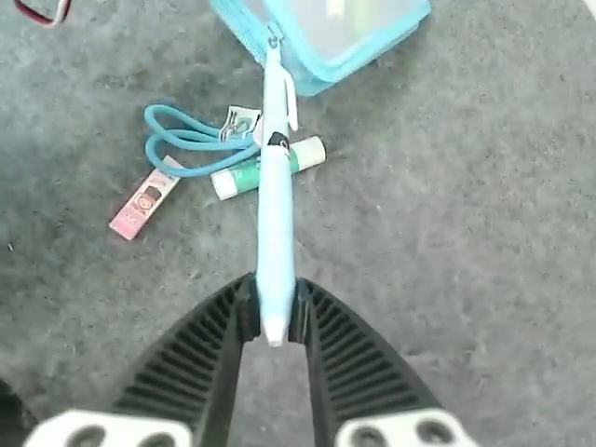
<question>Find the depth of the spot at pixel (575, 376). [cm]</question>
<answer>35.1 cm</answer>
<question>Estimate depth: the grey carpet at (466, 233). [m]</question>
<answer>0.343 m</answer>
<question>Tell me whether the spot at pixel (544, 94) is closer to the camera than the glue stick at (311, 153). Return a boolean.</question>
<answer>false</answer>
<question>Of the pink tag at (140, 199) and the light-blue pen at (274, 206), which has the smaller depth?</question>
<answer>the light-blue pen</answer>
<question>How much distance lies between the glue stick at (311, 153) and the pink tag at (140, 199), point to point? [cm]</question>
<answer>12.0 cm</answer>
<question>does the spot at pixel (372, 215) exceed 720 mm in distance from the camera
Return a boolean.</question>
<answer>false</answer>
